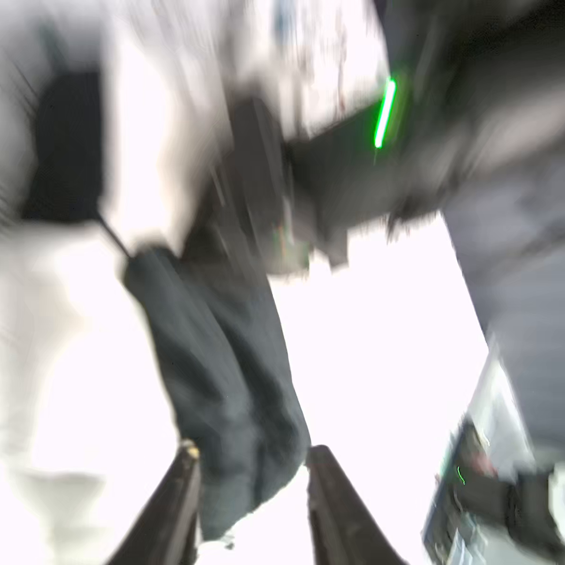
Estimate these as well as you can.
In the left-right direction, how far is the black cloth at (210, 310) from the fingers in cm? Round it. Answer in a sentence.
Seen from the wrist camera, the black cloth at (210, 310) is offset from the fingertips by 2 centimetres left.
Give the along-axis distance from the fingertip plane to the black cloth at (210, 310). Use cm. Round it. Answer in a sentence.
Measured along the approach axis, the fingertips are short of the black cloth at (210, 310) by 9 centimetres.
